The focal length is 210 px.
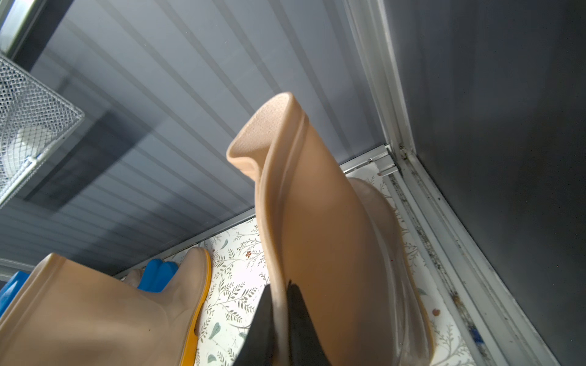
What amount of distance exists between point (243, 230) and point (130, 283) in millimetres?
382

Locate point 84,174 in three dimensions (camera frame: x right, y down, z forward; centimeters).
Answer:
(-41.8, -0.9, 43.1)

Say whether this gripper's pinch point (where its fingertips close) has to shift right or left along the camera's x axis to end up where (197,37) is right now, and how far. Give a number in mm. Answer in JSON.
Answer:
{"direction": "left", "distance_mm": 115}

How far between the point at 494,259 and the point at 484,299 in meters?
0.05

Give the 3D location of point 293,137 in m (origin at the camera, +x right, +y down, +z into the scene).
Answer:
(0.005, -0.021, 0.110)

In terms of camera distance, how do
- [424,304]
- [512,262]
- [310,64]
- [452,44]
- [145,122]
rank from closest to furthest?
[452,44], [512,262], [424,304], [310,64], [145,122]

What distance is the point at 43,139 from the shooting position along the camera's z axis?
0.839 feet

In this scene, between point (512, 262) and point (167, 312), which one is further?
point (167, 312)

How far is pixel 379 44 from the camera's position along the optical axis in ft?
0.89

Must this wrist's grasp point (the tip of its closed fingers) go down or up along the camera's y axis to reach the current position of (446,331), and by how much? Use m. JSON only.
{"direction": "down", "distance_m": 0.105}

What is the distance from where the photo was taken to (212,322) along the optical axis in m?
0.41

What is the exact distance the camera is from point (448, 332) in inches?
8.79

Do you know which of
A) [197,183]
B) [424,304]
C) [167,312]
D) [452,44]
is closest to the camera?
[452,44]

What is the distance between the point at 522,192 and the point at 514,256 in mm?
91

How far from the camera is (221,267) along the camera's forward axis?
473 millimetres

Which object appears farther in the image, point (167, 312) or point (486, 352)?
point (167, 312)

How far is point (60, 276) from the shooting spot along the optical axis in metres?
0.28

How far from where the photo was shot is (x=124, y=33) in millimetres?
263

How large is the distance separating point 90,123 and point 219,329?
415 millimetres

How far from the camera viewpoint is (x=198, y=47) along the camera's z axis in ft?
0.92

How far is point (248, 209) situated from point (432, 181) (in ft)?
1.34

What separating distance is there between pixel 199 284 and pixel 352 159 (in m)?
0.41

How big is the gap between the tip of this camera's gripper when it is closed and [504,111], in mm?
159

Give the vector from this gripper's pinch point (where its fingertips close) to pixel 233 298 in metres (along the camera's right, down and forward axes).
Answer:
(-0.102, 0.171, 0.315)

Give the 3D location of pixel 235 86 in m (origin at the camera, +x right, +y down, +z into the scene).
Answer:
(-0.075, -0.135, 0.320)

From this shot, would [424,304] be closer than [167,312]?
Yes

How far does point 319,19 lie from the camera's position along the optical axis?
0.872 ft
